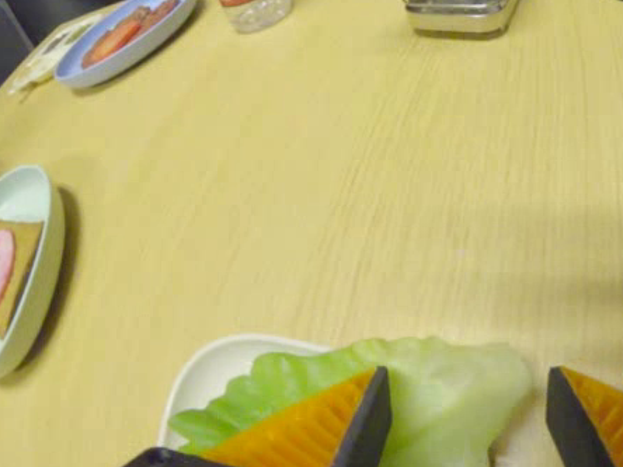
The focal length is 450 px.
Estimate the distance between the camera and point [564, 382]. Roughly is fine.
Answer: Measured from the camera, point [564, 382] is 118 mm away.
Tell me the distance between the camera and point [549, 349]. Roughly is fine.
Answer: The distance between the lens and point [549, 349] is 149 mm.
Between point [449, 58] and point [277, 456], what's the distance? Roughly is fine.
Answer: Between point [449, 58] and point [277, 456], the distance is 274 mm.
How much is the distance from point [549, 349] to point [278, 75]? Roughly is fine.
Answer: Between point [549, 349] and point [278, 75], the distance is 279 mm.
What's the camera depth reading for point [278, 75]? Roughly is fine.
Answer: The camera depth at point [278, 75] is 321 mm.
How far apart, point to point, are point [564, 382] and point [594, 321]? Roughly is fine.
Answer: Measured in 3D, the distance from point [564, 382] to point [594, 321] is 44 mm.
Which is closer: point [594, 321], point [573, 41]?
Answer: Between point [594, 321] and point [573, 41], the one more in the foreground is point [594, 321].
